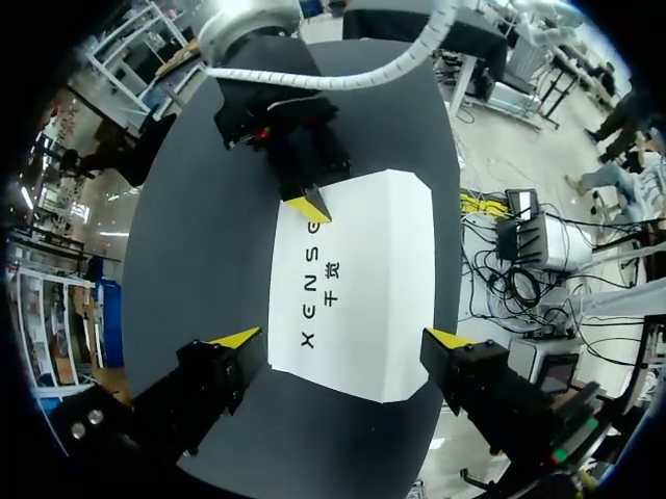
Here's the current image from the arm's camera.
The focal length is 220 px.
How much farther the spot at 213,181 is than the box @ 359,260 from the camera: 152 mm.
In this image, the depth of the spot at 233,259 is roughly 295 mm.
In this photo, of the spot at 520,301 and the spot at 421,110, the more distant one is the spot at 520,301.
The extra depth of the spot at 477,220 over the spot at 379,425 is 669 mm.
In this image, the depth of the spot at 387,368 is roughly 147 mm.
The estimated distance from the spot at 520,301 to the box @ 359,260 is 1021 mm.
